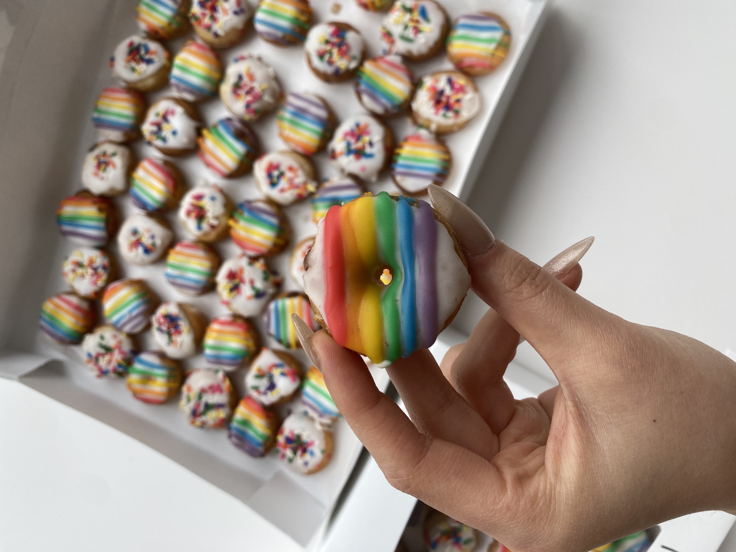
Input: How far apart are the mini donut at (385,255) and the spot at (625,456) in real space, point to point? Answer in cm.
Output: ~8.3 centimeters
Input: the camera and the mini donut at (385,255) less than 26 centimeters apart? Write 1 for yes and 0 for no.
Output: 1
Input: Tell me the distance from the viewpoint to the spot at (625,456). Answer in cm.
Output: ~14.4 centimeters
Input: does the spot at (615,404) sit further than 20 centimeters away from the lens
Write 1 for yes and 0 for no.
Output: 0
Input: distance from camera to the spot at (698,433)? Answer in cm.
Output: ~14.5 centimeters
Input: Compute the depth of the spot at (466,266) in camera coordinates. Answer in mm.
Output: ~157 millimeters
